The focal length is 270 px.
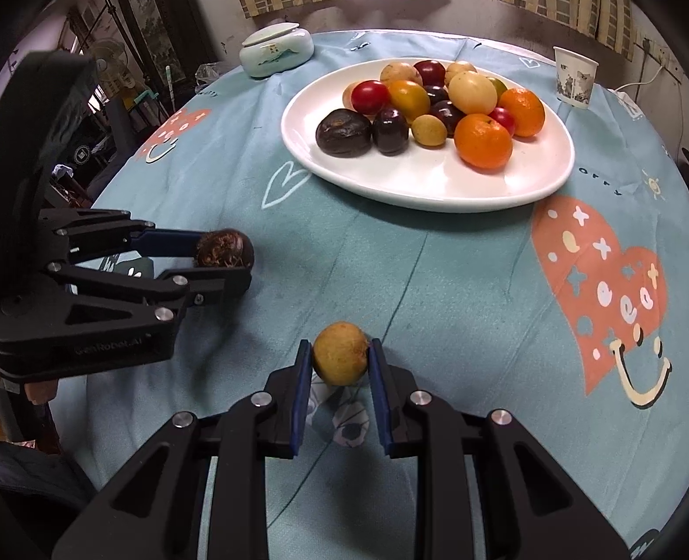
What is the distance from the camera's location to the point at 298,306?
15.4 cm

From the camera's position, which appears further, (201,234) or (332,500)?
(201,234)

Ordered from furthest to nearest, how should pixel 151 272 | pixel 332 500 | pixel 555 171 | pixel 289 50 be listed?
pixel 289 50 → pixel 151 272 → pixel 555 171 → pixel 332 500

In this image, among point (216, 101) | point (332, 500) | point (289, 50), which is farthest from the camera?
point (216, 101)

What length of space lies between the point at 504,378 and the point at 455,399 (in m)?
0.029

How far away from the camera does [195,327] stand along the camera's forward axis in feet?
0.524

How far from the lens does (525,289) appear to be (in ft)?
0.427

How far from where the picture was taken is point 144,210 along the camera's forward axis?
238mm

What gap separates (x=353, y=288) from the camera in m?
0.151

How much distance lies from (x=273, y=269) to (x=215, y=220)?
0.082 m

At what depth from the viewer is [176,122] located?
1.111 feet

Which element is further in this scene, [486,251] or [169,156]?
[169,156]

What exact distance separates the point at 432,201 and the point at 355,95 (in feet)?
0.404

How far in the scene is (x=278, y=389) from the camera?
3.42 inches

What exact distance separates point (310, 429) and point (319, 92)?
0.290m

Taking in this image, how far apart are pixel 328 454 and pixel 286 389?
2.35 inches

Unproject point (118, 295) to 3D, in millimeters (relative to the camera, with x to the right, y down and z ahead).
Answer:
(-86, 6, 76)

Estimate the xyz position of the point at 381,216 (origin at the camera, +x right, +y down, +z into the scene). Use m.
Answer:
(0.024, -0.040, 0.166)

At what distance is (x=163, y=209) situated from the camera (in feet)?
0.749

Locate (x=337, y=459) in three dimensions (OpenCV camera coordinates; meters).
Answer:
(-0.003, 0.090, 0.113)

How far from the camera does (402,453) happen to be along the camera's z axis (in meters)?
0.066

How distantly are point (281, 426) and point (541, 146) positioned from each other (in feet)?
0.882

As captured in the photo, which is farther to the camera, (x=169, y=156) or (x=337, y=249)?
(x=169, y=156)
